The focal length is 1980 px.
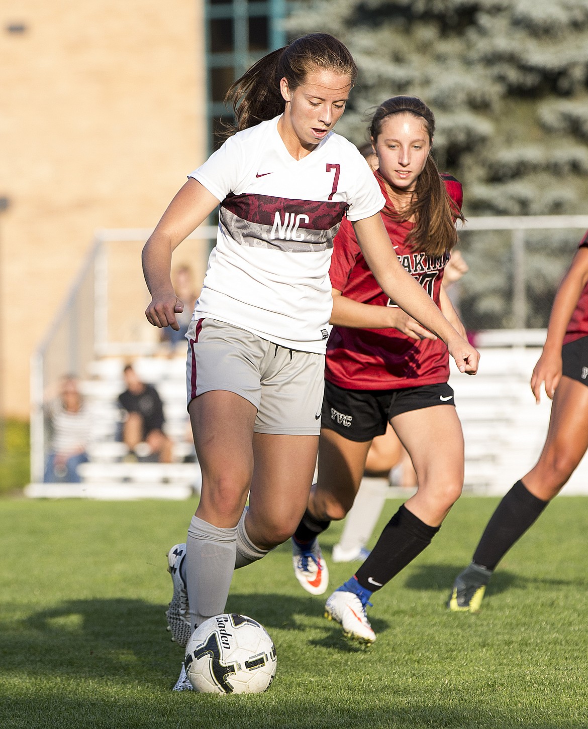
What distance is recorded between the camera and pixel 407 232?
879cm

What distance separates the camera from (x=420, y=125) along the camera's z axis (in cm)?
849

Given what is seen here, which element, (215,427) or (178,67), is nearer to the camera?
(215,427)

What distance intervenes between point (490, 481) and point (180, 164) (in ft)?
61.2

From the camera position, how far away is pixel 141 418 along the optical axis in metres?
26.5

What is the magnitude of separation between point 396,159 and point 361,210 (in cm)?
109

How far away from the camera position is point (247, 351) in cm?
716

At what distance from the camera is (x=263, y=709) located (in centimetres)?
646

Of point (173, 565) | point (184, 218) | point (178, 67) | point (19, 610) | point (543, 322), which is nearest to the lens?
point (184, 218)

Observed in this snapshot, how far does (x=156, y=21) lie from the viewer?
4391cm

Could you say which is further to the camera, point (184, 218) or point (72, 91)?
point (72, 91)

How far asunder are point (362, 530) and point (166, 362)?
14693 mm

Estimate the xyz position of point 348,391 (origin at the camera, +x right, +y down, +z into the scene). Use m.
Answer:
(0.26, 0.13, 9.27)

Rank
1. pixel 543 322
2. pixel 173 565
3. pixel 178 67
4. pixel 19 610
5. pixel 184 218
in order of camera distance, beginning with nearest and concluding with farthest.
pixel 184 218 → pixel 173 565 → pixel 19 610 → pixel 543 322 → pixel 178 67

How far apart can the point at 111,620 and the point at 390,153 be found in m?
2.96

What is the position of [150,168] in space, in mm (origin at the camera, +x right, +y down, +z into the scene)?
(-3143, -4299, 43312)

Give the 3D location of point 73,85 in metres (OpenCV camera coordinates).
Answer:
(-4.94, -6.27, 44.34)

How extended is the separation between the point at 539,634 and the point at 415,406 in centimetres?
115

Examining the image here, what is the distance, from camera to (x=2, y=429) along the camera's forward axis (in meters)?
35.0

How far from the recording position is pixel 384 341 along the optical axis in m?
9.09

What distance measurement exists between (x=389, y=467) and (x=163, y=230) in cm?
691

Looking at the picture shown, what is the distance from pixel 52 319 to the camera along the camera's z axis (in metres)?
42.7

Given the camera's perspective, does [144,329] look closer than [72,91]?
Yes
